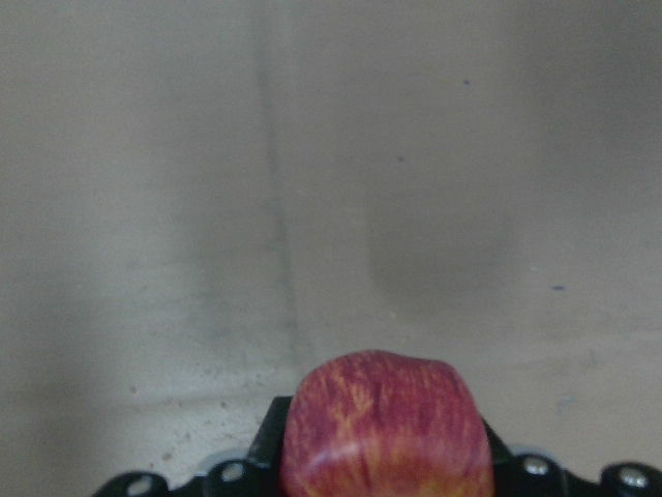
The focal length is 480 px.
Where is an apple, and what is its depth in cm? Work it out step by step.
Location: (383, 424)
Edge pixels: (286, 423), (482, 423)
Size in the image = 482 - 286 = 196 px
Physical size ~ 5.4 cm
Distance = focal length * physical size / size in the image = 480 * 5.4 / 196 = 13.2 cm
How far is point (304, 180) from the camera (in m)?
0.237
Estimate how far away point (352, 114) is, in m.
0.233
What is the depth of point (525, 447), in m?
0.247
